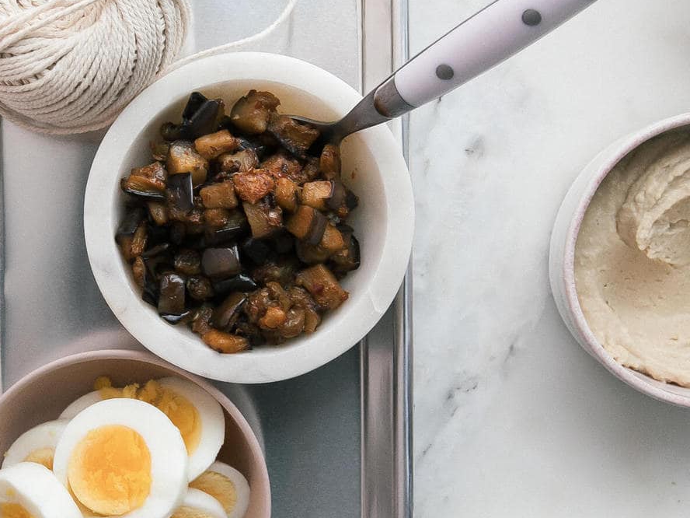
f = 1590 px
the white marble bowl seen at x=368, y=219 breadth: 13.5 cm
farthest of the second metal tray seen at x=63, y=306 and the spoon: the second metal tray
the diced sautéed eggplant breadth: 9.8 cm
